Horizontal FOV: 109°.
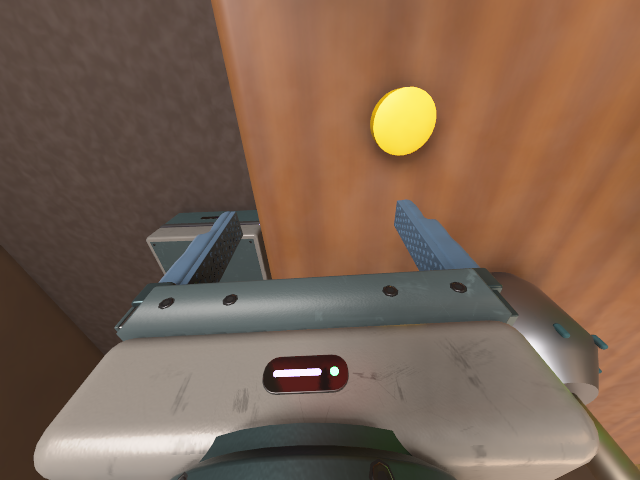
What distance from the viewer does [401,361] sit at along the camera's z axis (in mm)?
52

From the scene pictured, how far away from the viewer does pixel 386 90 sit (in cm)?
16.6

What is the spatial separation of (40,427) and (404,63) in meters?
2.47

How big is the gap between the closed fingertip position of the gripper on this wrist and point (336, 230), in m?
0.07

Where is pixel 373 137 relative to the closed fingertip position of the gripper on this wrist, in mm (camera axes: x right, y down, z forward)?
(44, -64, 15)

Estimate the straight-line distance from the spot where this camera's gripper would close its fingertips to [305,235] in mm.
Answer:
72

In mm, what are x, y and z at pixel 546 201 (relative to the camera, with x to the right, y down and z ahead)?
(204, -35, 206)

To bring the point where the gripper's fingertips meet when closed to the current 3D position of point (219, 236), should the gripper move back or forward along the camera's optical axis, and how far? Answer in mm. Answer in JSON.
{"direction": "back", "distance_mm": 31}

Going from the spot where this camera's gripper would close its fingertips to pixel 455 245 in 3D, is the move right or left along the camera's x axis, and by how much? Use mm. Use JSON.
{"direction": "right", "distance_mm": 66}

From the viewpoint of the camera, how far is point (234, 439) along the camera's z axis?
41 mm

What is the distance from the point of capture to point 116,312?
149.9 cm

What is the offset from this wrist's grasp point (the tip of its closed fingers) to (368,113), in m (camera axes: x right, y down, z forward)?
(0.039, -0.081, 0.011)

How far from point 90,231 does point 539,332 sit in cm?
168.0

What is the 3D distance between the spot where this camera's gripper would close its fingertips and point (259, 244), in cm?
74.4

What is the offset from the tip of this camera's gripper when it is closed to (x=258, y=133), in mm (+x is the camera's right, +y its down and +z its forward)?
(-47, -71, 22)

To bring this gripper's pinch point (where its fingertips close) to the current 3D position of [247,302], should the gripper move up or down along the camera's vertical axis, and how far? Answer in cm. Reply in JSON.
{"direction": "down", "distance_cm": 3.5}

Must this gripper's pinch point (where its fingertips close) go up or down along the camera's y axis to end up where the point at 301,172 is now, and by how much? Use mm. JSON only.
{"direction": "up", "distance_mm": 44}

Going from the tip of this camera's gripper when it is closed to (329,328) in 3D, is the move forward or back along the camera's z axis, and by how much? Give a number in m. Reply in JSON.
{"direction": "back", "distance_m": 0.100}

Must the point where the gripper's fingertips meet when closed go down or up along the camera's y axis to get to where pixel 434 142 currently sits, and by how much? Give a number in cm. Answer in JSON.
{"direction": "up", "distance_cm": 6.3}

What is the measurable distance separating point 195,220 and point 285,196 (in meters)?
0.91
